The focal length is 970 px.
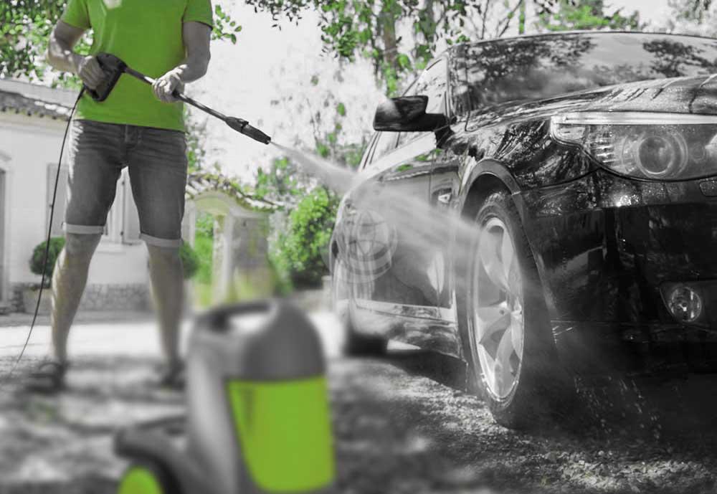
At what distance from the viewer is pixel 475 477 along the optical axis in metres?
0.73

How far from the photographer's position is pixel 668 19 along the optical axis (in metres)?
34.1

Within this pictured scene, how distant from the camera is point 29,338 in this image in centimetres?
129

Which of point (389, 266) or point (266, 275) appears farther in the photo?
point (389, 266)

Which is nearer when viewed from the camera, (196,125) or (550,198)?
(550,198)

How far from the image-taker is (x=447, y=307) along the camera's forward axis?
150 inches

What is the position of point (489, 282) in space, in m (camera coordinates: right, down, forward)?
(0.47, 0.13, 3.49)

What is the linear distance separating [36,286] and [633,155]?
42.7 ft

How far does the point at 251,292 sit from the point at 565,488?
2.33 meters

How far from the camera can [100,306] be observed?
0.85m

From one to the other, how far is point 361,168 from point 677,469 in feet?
10.6

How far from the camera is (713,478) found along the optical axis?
2836 millimetres

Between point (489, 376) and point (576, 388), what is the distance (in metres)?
0.33

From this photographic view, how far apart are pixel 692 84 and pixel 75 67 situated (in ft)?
5.96

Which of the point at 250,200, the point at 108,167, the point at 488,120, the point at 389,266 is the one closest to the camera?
the point at 250,200

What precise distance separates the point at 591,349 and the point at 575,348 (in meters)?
0.05

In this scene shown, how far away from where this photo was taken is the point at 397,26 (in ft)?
33.3

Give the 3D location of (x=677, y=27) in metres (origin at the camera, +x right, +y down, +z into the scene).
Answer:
(11.15, -7.68, 34.03)

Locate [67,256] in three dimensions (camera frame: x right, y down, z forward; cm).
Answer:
(-50, 2, 168)

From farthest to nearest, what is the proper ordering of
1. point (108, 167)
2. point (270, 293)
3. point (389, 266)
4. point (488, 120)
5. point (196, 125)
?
point (196, 125), point (488, 120), point (108, 167), point (389, 266), point (270, 293)

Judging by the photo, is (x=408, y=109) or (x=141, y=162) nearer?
(x=141, y=162)

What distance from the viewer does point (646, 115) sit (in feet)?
9.44

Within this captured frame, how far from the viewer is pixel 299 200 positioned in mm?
9359
